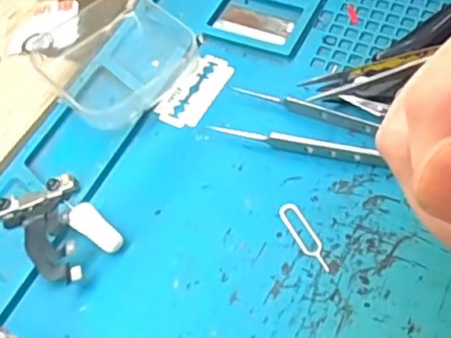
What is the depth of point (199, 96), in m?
0.277
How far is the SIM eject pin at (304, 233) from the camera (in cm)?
23.3
